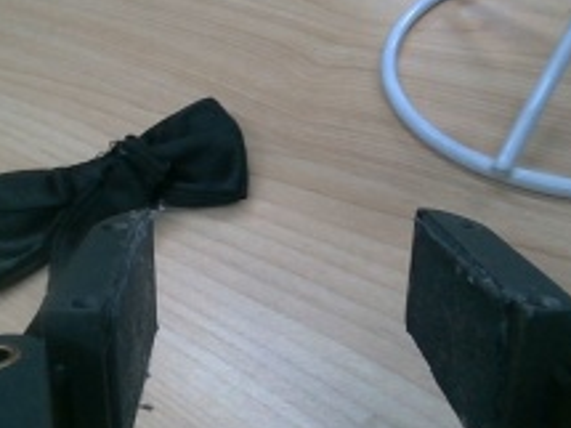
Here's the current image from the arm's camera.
1. Point to a bow, then give the depth in centimetres.
(104, 190), 17.5 cm
2. Can you tell me whether point (205, 237) or point (426, 232) is closer to the camera?
point (426, 232)
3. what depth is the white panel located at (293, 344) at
not in this picture
4. If I drew a straight line from point (112, 259) to point (195, 413), how long would it be?
7.3 cm
